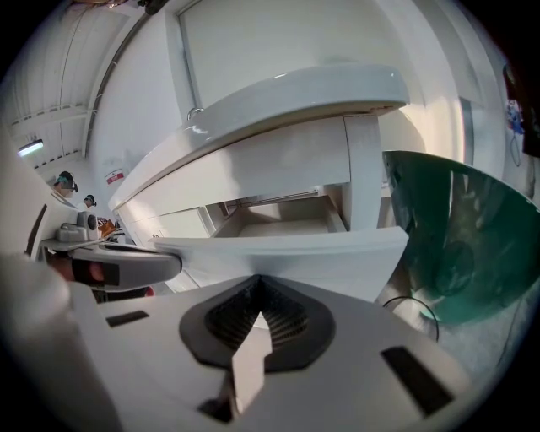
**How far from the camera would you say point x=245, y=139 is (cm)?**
Depth: 16.1 centimeters.

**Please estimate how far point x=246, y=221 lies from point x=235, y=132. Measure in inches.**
Approximately 10.1 inches.

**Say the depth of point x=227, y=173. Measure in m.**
Its depth is about 0.193 meters.

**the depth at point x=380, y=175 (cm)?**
It's about 13.3 centimeters away.

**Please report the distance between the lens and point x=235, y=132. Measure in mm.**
It's roughly 132 millimeters from the lens.

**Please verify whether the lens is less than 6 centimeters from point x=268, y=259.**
No

